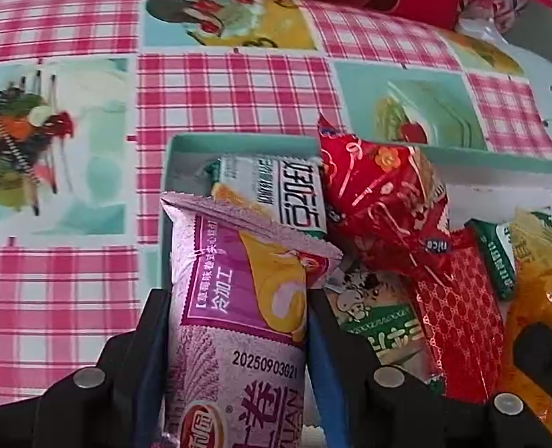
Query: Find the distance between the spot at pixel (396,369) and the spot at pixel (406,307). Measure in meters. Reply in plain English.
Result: The distance separating the spot at pixel (396,369) and the spot at pixel (406,307) is roughly 0.095 m.
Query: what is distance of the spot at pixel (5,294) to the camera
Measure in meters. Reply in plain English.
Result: The spot at pixel (5,294) sits 0.153 m from the camera.
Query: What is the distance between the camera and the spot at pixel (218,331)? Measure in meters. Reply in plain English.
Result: The z-distance from the camera to the spot at pixel (218,331) is 0.096 m.
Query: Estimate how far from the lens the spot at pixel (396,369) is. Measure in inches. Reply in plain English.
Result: Seen from the camera, the spot at pixel (396,369) lies at a depth of 3.3 in.
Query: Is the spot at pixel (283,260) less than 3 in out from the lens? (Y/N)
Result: N
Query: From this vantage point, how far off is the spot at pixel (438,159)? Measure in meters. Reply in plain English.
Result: The camera is separated from the spot at pixel (438,159) by 0.226 m.
